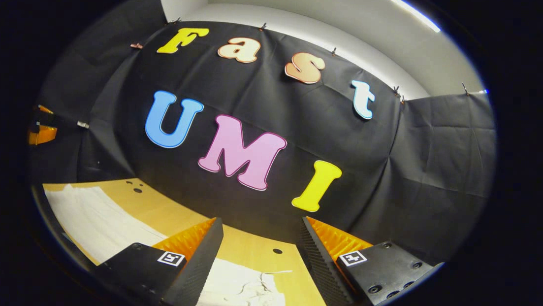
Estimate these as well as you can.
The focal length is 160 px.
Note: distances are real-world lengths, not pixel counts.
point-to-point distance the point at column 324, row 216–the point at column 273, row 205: 29.5 cm
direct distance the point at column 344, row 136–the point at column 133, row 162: 122.2 cm
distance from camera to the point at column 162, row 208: 62.4 cm
